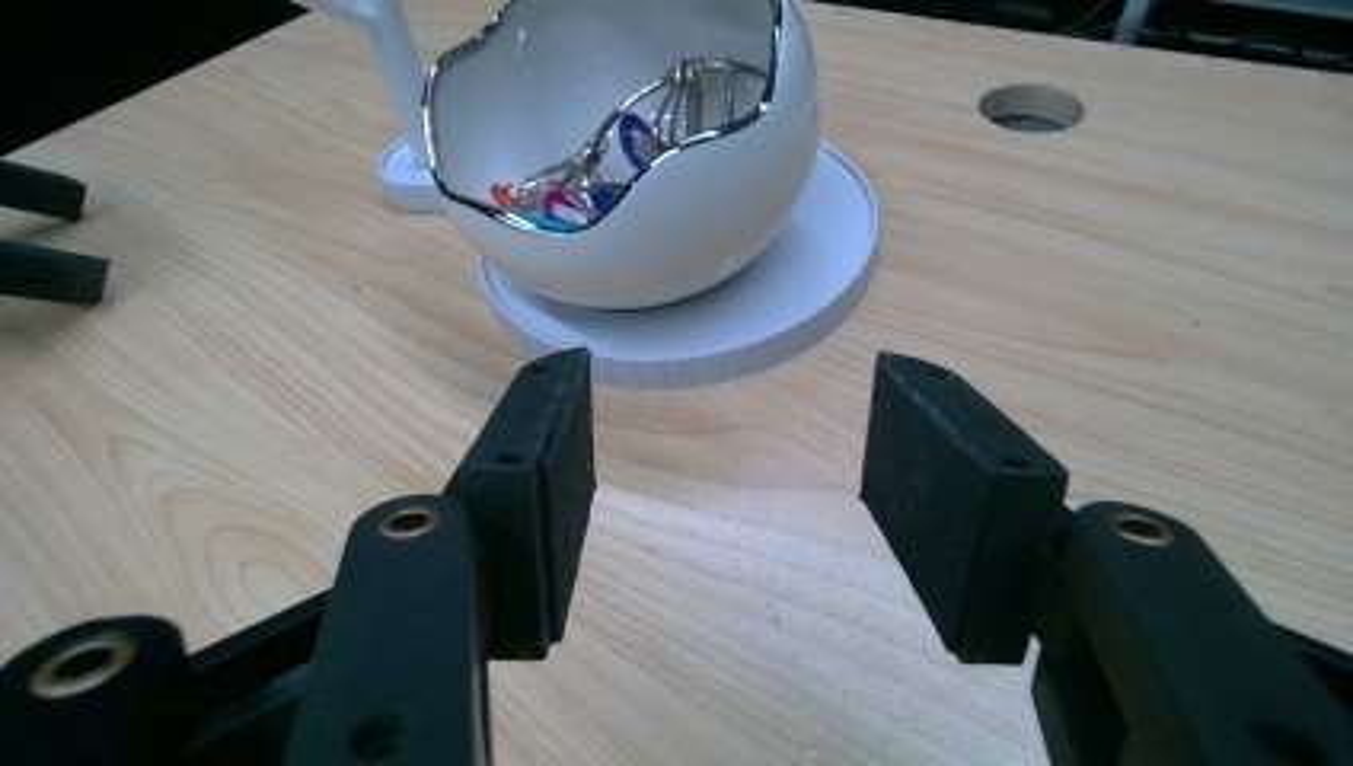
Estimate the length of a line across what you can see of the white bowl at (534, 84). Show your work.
Actual size ≈ 13.0 cm
Edge pixels: (432, 154), (815, 154)
Apparent size = 815 − 432 = 383 px
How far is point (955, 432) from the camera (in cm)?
8.1
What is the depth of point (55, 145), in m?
0.447
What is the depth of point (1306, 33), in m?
1.603
